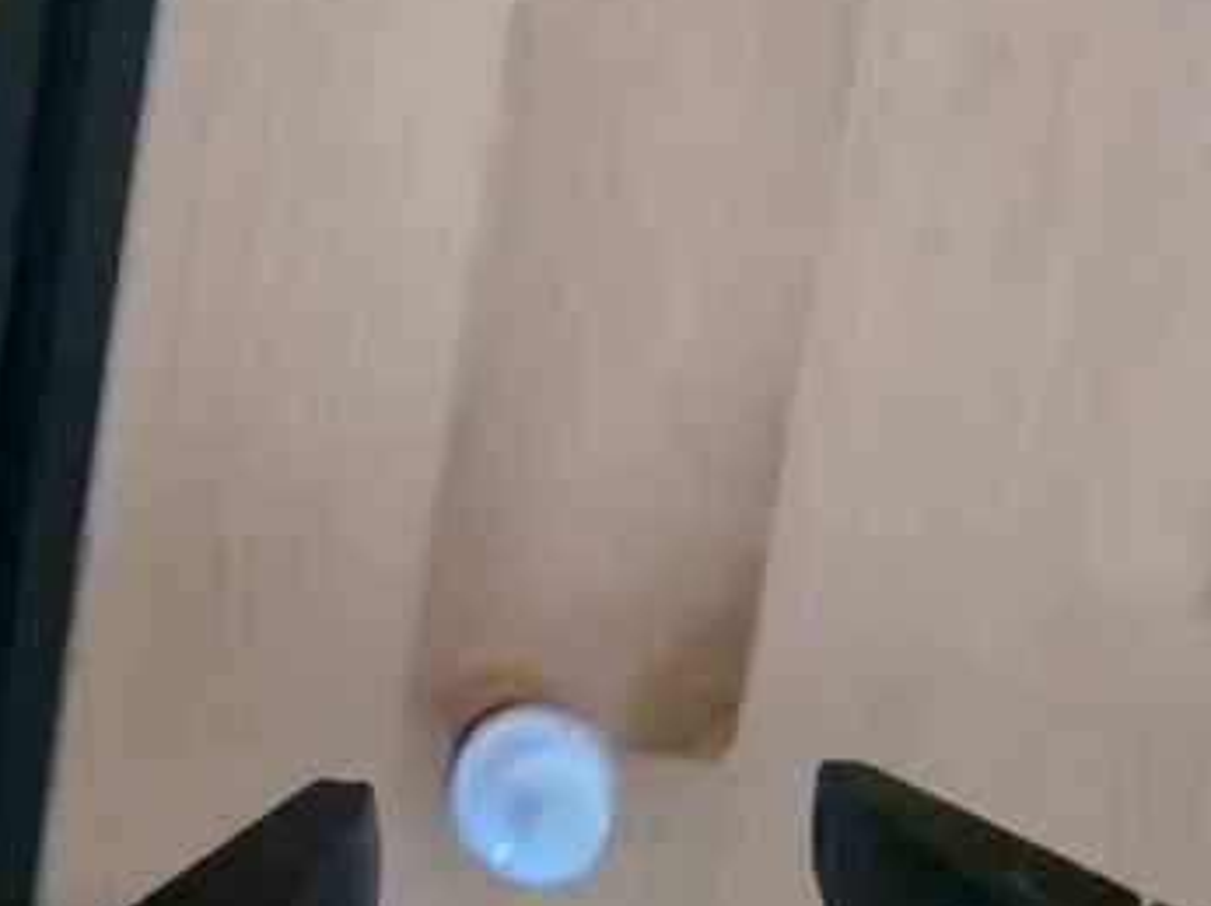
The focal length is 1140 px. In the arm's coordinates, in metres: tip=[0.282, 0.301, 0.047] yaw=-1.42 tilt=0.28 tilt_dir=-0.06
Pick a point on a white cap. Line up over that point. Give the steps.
White cap: at (537, 764)
Where the gripper would land: (590, 782)
Gap right in the image: about -0.006 m
Gap up in the image: about 0.002 m
Image right, in the arm's axes = (cos(yaw), sin(yaw)) = (cos(-1.42), sin(-1.42)) = (0.150, -0.989)
Image up, in the arm's axes = (-sin(yaw), cos(yaw)) = (0.989, 0.150)
Move = gap right * image right + gap up * image up = -0.006 * (0.150, -0.989) + 0.002 * (0.989, 0.150) = (0.001, 0.006) m
Goal = tip + move = (0.282, 0.301) + (0.001, 0.006) = (0.283, 0.307) m
Length of the move = sqrt(0.001^2 + 0.006^2) = 0.006 m
Lined up to begin with (within 0.02 m)? 0.006 < 0.02, so yes
